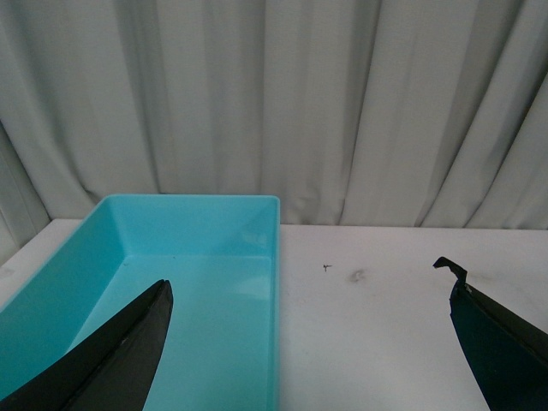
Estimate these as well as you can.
What forward distance along the gripper's pointing direction separates the fingertips from the turquoise bin at (248, 215)? (Unit: cm) Answer in JSON. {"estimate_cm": 33.8}
Which direction and how far sideways to align the fingertips with the turquoise bin at (248, 215)? (Unit: cm) Answer in JSON. Use signs: + is left. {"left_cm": 4.4}
